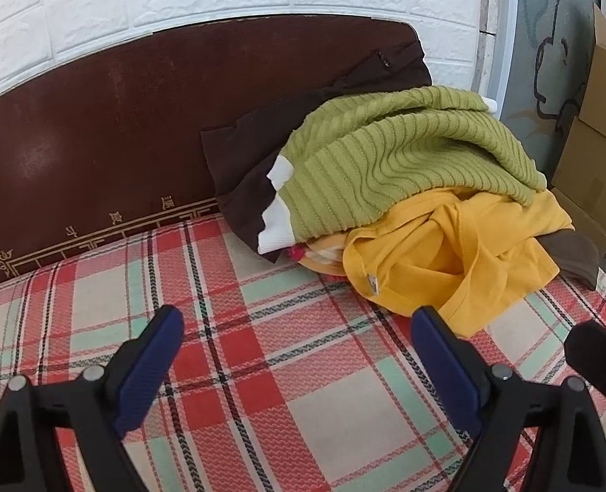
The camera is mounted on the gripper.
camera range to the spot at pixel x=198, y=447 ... 7.5 inches
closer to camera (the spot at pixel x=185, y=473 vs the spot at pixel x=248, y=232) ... the spot at pixel x=185, y=473
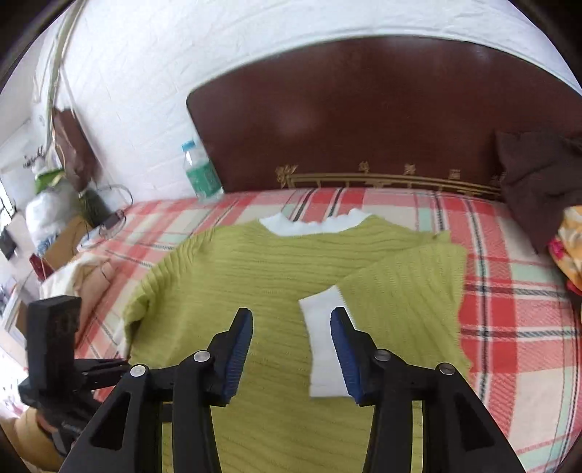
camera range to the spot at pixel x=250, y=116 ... 13.2 inches
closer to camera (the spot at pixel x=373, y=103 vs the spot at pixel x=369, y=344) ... the spot at pixel x=369, y=344
